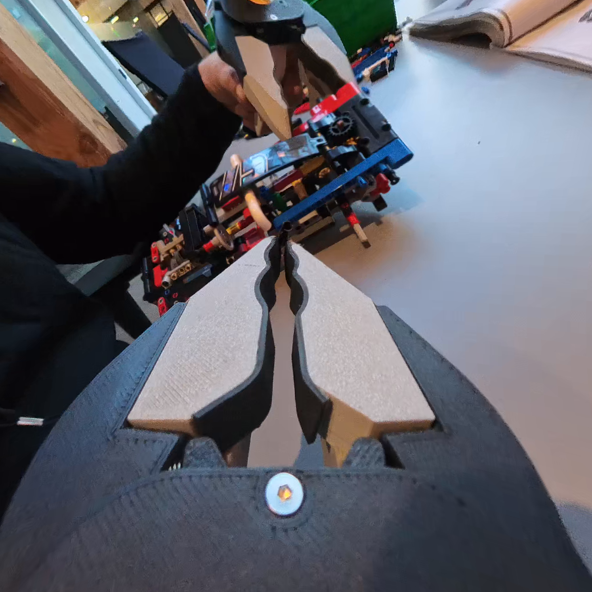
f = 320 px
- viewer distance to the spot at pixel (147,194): 39.0 centimeters.
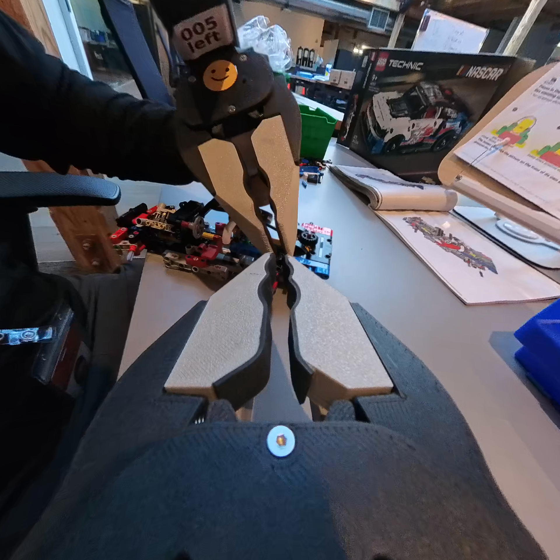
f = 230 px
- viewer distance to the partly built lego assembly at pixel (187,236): 24.9 centimeters.
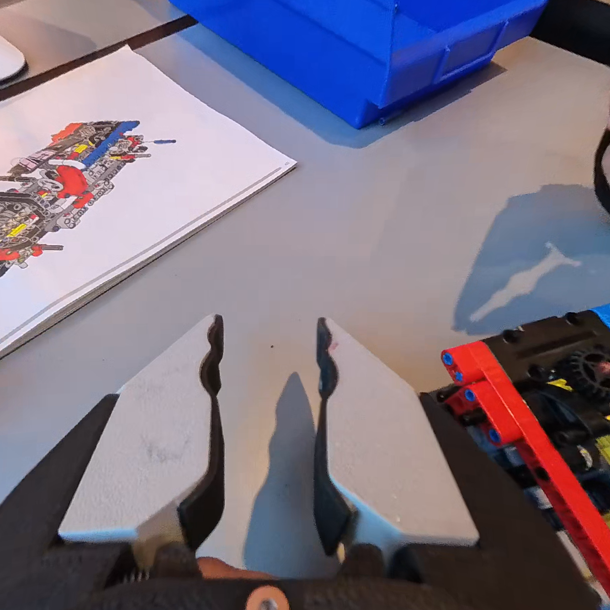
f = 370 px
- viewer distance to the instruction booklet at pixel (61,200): 22.5 centimeters.
